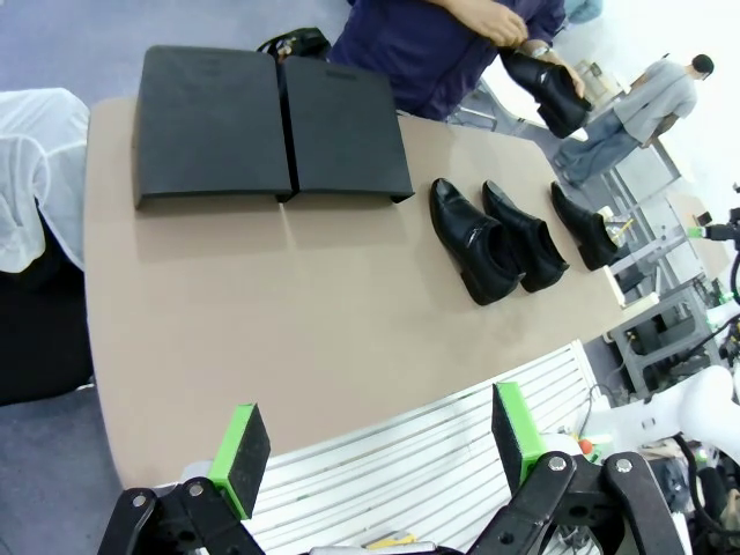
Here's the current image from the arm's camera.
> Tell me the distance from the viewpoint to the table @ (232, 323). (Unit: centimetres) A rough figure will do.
52
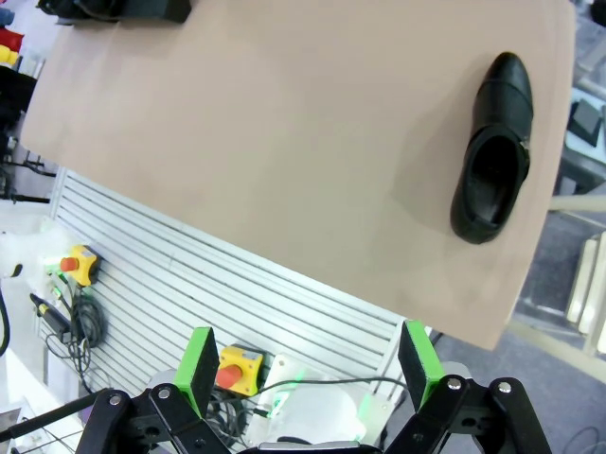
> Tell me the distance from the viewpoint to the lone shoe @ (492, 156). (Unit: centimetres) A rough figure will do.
38
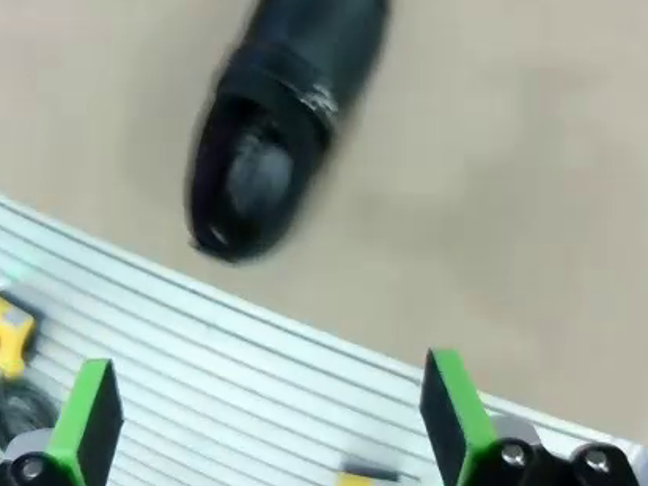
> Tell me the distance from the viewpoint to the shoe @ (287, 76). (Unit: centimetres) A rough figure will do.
32
